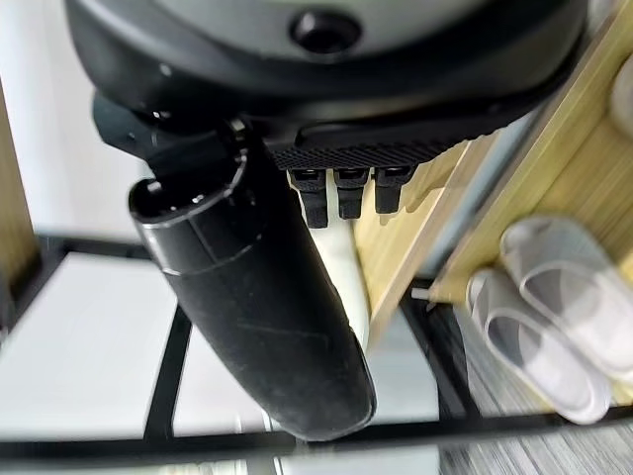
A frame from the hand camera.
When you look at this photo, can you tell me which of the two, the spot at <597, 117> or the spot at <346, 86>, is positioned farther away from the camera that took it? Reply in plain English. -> The spot at <597, 117> is more distant.
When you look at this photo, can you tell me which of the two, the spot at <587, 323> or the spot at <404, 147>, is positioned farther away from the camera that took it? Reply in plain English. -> The spot at <587, 323> is more distant.
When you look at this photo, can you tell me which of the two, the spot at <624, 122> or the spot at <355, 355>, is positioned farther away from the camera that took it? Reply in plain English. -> The spot at <624, 122> is more distant.
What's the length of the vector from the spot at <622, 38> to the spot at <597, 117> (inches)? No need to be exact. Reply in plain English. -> 4 inches or so.
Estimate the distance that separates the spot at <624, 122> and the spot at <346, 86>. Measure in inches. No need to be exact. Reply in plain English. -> Around 21 inches, point to point.
